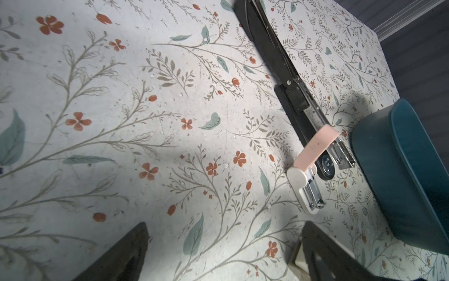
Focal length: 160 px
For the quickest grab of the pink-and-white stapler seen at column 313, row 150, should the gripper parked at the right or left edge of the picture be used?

Right

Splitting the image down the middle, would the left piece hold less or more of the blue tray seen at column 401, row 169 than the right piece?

Less

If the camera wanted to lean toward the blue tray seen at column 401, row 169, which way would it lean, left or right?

Right

